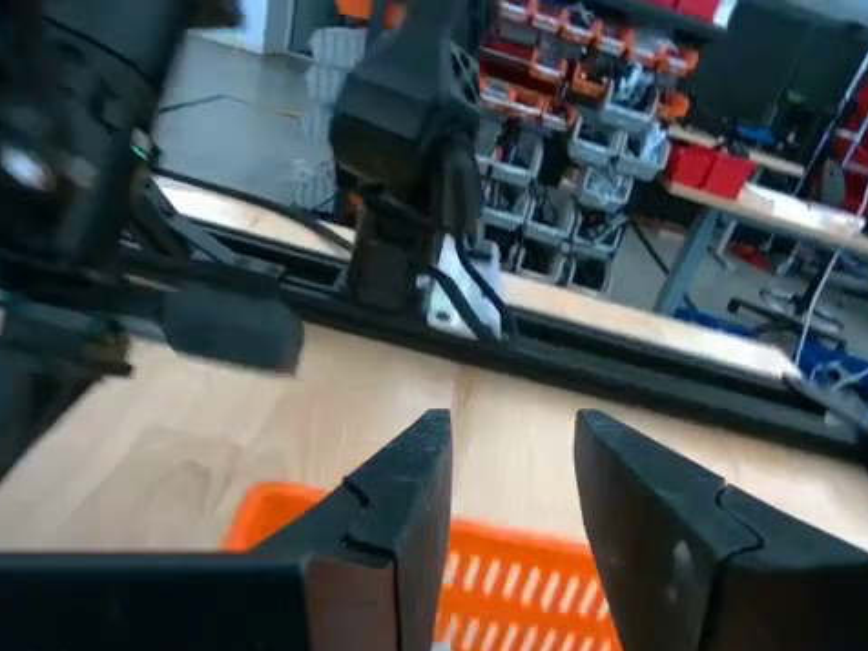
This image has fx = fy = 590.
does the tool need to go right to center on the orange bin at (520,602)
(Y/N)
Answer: Y
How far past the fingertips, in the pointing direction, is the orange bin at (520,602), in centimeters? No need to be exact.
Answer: roughly 6cm
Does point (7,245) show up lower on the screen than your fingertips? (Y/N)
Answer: N
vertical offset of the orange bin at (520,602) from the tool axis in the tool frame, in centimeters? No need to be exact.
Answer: 10cm down
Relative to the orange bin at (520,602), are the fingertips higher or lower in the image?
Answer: higher
